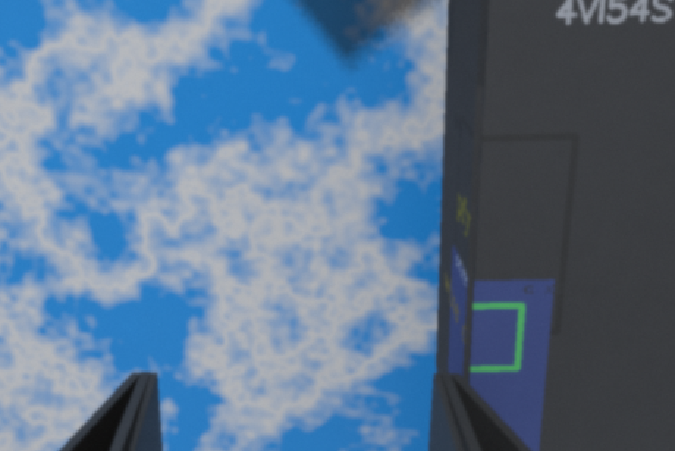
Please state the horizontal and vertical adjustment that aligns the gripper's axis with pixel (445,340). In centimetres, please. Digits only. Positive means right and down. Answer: (2.9, -0.3)
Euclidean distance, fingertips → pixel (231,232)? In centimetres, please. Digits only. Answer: 3.9
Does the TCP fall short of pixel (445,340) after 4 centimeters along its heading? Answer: no
